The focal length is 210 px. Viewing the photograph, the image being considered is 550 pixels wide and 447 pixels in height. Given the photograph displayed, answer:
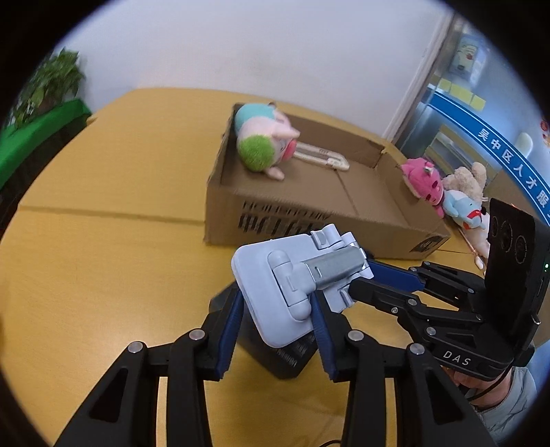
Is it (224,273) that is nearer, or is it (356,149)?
(224,273)

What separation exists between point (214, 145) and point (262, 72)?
0.596 m

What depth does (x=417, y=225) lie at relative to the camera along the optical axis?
41.0 cm

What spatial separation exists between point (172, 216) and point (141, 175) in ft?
0.396

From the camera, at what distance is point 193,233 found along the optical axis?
0.854ft

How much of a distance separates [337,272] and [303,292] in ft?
0.105

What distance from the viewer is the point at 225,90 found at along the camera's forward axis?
75.1 centimetres

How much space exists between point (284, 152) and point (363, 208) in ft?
0.643

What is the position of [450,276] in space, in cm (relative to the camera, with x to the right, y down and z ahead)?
(16.6, 3.7, 14.9)

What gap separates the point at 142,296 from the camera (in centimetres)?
19.0

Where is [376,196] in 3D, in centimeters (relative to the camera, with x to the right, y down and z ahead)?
(24.1, -10.0, 46.2)

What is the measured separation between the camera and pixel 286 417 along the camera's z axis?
15.3 centimetres

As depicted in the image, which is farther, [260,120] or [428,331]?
[260,120]

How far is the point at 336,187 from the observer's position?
0.425m

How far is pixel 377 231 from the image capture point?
0.263 metres

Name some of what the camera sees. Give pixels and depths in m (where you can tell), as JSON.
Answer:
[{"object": "black box", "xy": [282, 358]}, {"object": "blue plush", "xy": [464, 208]}, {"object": "light grey folding phone stand", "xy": [292, 285], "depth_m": 0.116}, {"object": "pink plush", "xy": [425, 182], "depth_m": 0.513}, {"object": "yellow table", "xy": [103, 261], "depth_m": 0.194}, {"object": "beige bear", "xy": [469, 182]}]

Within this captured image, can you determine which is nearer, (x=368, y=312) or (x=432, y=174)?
(x=368, y=312)

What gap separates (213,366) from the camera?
2.52 inches
